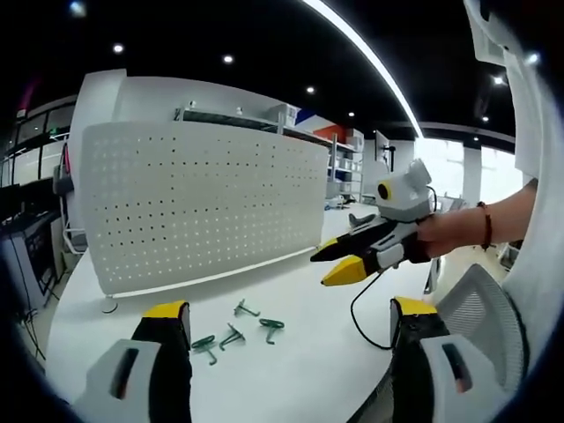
Say which is more distant from the camera: pixel column 224, row 306 or pixel column 316, row 120. pixel column 316, row 120
Depth estimate for the white table near column 308, row 370, please. around 19.9 centimeters
Compute the depth of pixel column 389, row 129 in camera coordinates. around 471.0 centimeters
Need depth of pixel column 428, row 241 from the camera. around 19.9 centimeters
What's the depth to pixel column 223, row 160? around 39.2 centimeters
Please report the distance between the lens and pixel column 201, row 115. around 198.0 centimeters
Camera distance of pixel column 445, row 219? around 18.9 centimeters
